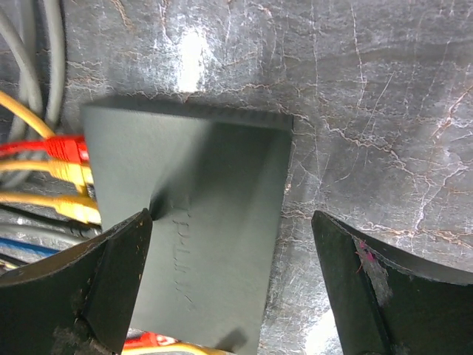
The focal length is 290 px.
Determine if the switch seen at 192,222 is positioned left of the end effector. yep
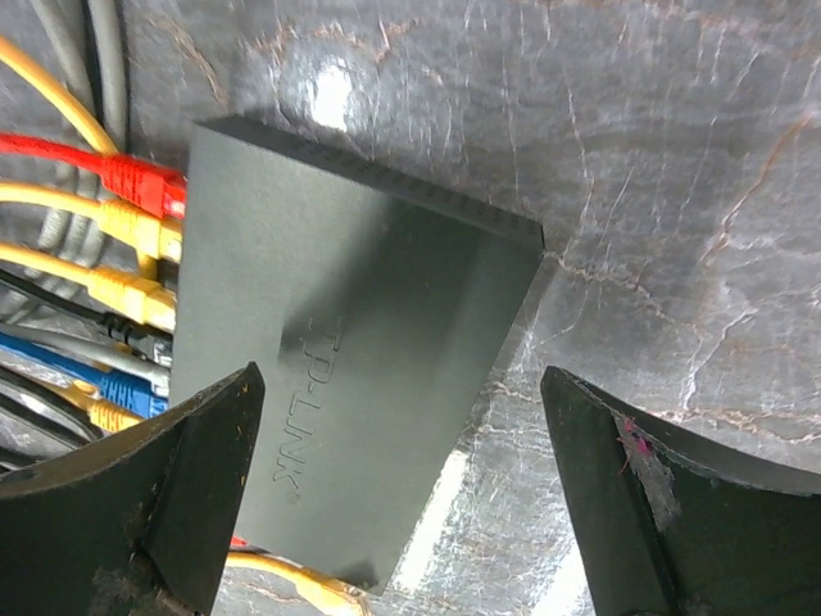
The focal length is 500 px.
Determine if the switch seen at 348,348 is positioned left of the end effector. yep
